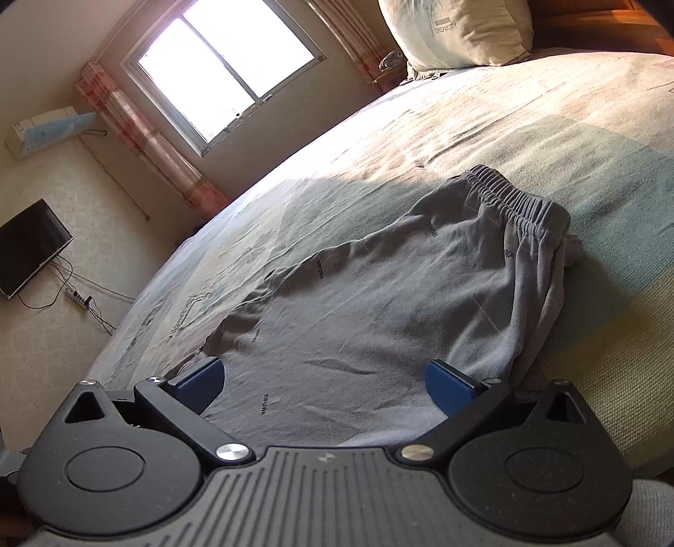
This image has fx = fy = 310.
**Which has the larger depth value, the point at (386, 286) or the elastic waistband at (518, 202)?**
point at (386, 286)

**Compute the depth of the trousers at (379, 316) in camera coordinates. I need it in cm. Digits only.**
20.4

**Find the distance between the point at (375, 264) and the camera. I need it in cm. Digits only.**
25.2

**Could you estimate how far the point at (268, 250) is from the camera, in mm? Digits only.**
492

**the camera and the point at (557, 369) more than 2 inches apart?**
yes

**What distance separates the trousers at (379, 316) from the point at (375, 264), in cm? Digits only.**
6.1

